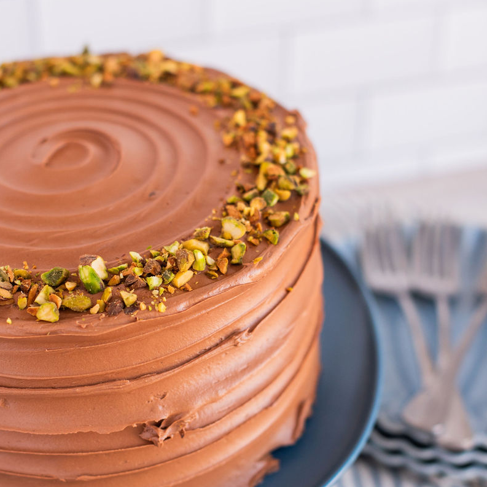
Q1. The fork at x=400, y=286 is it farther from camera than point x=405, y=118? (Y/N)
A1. N

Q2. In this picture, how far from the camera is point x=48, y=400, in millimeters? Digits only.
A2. 518

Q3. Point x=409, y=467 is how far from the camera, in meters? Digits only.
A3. 0.645

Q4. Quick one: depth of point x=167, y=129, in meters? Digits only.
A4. 0.601

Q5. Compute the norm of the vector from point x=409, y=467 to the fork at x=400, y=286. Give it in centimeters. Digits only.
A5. 12.6

